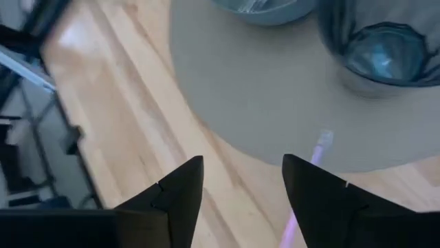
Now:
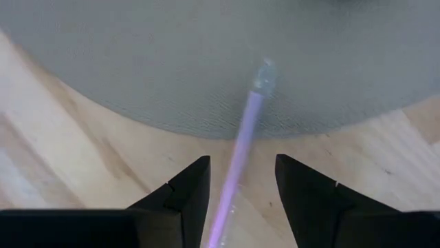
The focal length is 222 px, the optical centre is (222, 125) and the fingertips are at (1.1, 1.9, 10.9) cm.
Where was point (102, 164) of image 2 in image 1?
[227, 177]
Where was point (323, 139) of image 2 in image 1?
[361, 176]
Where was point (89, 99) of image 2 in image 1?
[223, 140]
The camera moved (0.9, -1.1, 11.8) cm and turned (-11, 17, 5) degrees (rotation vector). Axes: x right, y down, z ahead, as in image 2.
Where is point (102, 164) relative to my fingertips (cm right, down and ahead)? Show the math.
Same point in image 1: (227, 177)
Lens distortion: small
Without the rotation = (227, 177) rotated by (11, -17, -5) degrees = (163, 137)
Parallax in x = 163 − 102 = 61 px
Pixels from centre = 163 − 222 = -59 px
Depth = (focal length × move right − pixels from centre × move ahead) / parallax = (222 × 0.9 − (-59) × 11.8) / 61 = (199.8 − (-696.2)) / 61 = 896 / 61 = 14.7 cm
Right of the camera = (x − centre x) × depth / focal length = (102 − 222) × 14.7 / 222 = -7.9 cm
Down from the camera = (y − centre y) × depth / focal length = (164 − 125) × 14.7 / 222 = 2.6 cm
From the fingertips = (right, down, depth) − fingertips = (-7.9, 2.6, 14.7) − (1.1, 1.9, 10.9) = (-9.0, 0.7, 3.8) cm
Between the fingers? no
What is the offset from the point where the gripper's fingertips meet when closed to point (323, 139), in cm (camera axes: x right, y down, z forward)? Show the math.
Same point in image 1: (361, 176)
Lens distortion: small
Without the rotation = (361, 176) rotated by (11, -17, -5) degrees = (282, 121)
Parallax in x = 282 − 323 = -41 px
Pixels from centre = 282 − 222 = 60 px
Depth = (focal length × move right − pixels from centre × move ahead) / parallax = (222 × 0.9 − 60 × 11.8) / (-41) = (199.8 − 708) / (-41) = -508.2 / (-41) = 12.4 cm
Right of the camera = (x − centre x) × depth / focal length = (323 − 222) × 12.4 / 222 = 5.6 cm
Down from the camera = (y − centre y) × depth / focal length = (139 − 125) × 12.4 / 222 = 0.8 cm
From the fingertips = (right, down, depth) − fingertips = (5.6, 0.8, 12.4) − (1.1, 1.9, 10.9) = (4.5, -1.1, 1.5) cm
Between the fingers? no
